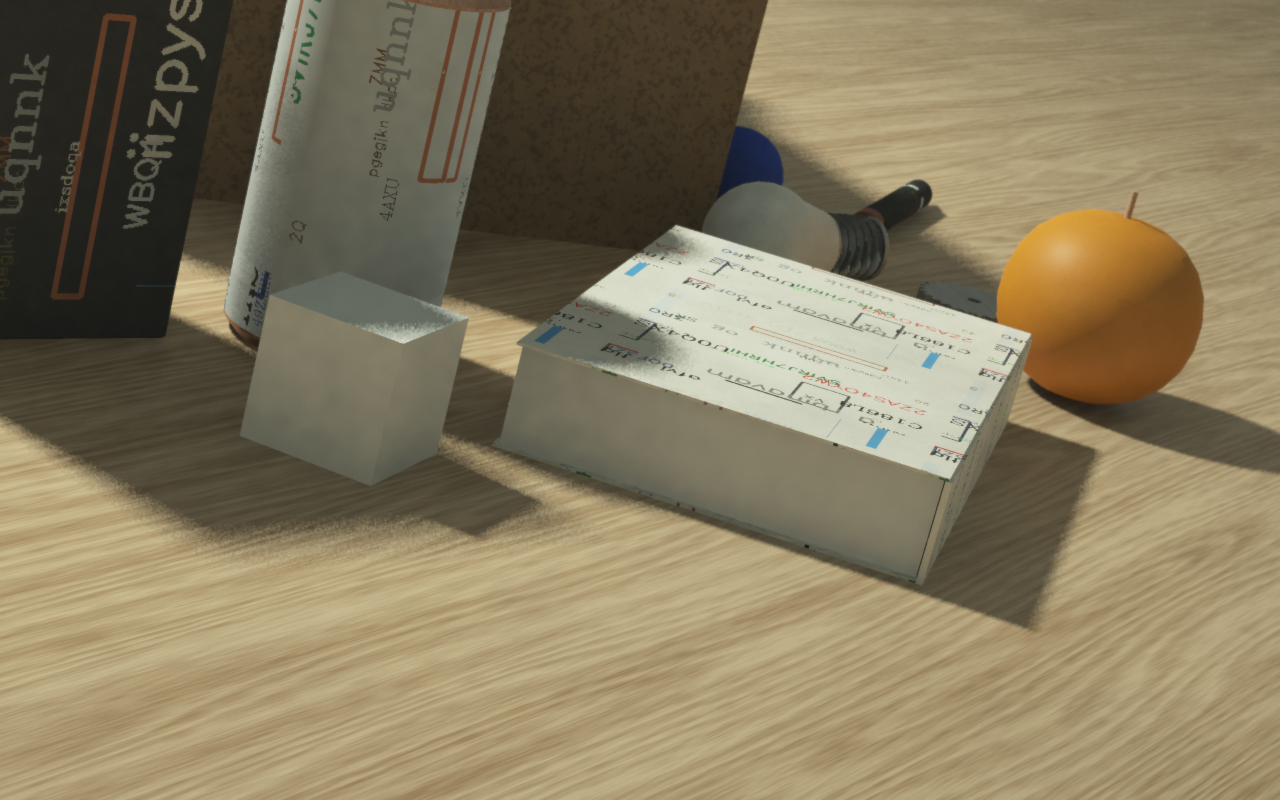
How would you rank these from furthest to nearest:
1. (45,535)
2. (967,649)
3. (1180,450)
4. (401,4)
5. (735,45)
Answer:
(735,45) > (1180,450) > (401,4) > (967,649) > (45,535)

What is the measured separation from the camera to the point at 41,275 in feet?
2.61

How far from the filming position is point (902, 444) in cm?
80.1

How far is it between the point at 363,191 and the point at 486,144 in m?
0.21

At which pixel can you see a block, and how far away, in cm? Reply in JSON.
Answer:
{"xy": [353, 376], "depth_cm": 75.3}

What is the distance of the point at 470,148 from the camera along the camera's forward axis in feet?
2.75

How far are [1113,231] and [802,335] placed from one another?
164 mm

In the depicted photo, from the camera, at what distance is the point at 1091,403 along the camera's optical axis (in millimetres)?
1014

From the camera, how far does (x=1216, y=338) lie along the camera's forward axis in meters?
1.17

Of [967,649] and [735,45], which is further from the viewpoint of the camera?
[735,45]

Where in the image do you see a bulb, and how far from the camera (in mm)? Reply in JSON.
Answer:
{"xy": [799, 230], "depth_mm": 1024}

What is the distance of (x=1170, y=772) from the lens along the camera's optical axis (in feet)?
2.31

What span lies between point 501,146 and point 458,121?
20.5 cm

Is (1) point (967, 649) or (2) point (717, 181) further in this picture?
(2) point (717, 181)

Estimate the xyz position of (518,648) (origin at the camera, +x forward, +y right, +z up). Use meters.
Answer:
(0.677, -0.030, -0.061)

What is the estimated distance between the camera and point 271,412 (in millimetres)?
765

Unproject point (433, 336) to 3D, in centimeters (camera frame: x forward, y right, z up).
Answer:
(76.3, -5.7, 1.8)

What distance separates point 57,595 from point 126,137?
19.9 centimetres

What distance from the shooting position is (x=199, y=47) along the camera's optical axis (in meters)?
0.80
